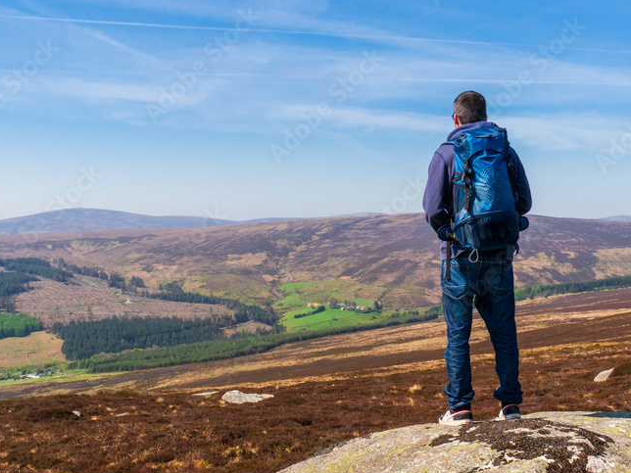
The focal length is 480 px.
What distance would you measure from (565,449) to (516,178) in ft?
12.3

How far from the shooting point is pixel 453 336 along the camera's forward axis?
25.6 ft

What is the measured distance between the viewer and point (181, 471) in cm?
1587

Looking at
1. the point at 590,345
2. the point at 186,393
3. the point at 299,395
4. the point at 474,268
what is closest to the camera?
the point at 474,268

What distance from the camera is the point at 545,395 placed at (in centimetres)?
2469

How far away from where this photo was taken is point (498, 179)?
22.9ft

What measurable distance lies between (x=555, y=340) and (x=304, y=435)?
63.9 m

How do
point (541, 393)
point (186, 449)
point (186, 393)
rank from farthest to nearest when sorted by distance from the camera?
point (186, 393), point (541, 393), point (186, 449)

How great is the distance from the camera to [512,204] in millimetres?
6996

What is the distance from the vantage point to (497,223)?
22.8 feet

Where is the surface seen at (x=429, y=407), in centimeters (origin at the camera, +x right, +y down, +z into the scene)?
(553, 854, 2403)

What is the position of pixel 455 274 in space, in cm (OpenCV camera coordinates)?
(208, 60, 755)

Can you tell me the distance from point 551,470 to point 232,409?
25.0 metres

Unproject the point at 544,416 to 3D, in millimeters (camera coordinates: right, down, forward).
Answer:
(3505, 2823, 7751)

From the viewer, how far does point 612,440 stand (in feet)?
20.6

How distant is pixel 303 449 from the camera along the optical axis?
17299mm

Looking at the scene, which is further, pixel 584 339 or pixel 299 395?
pixel 584 339

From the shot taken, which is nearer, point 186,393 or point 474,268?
point 474,268

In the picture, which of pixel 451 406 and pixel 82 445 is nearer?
pixel 451 406

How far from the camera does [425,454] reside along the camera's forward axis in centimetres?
657

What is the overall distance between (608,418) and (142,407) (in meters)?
28.7

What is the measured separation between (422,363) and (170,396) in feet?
109

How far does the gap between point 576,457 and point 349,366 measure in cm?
7615
